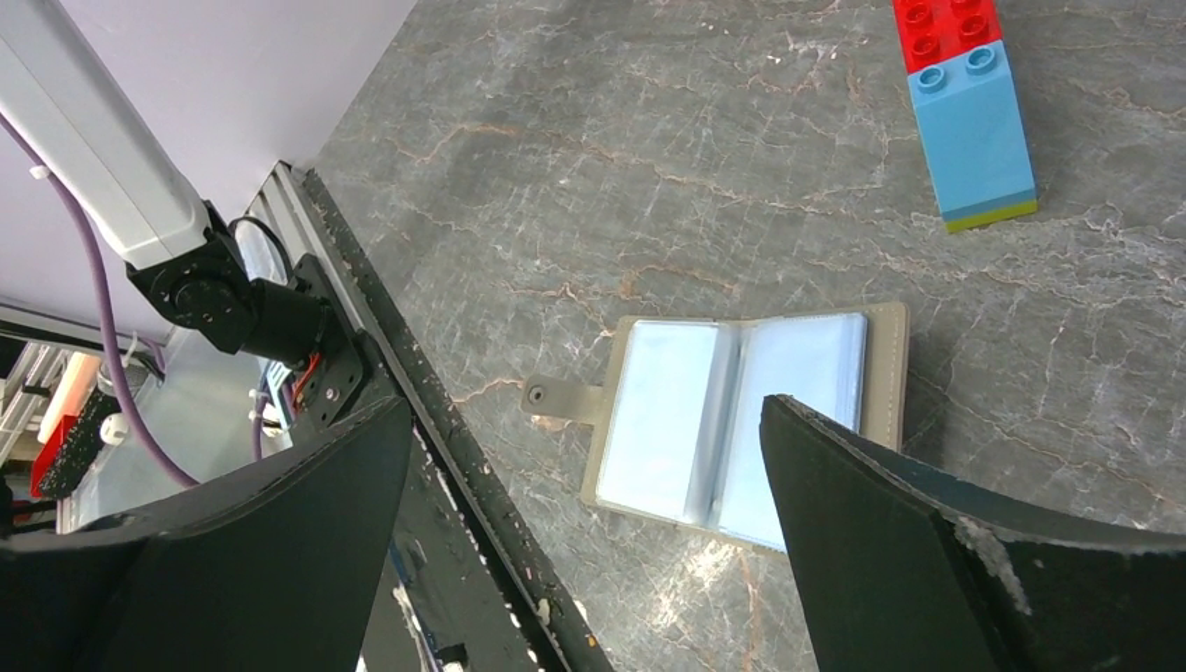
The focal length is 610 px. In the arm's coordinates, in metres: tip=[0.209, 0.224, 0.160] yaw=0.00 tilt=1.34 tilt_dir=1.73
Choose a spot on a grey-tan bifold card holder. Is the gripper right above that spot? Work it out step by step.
Grey-tan bifold card holder: at (673, 412)
Where the gripper would land: (786, 489)
Offset right in the image ≈ -0.046 m
Offset up in the image ≈ 0.040 m
Image right, in the arm's axes = (cos(yaw), sin(yaw)) = (cos(0.00), sin(0.00)) = (1.000, 0.000)
Image up, in the arm's axes = (-sin(yaw), cos(yaw)) = (0.000, 1.000)
Move = offset right × image right + offset up × image up = -0.046 × (1.000, 0.000) + 0.040 × (0.000, 1.000) = (-0.046, 0.040) m
Goal = tip + move = (0.209, 0.224) + (-0.046, 0.040) = (0.163, 0.264) m
Distance to move = √((-0.046)² + 0.040²) = 0.061 m
Lined up (within 0.02 m)? 0.061 ≥ 0.02, so no
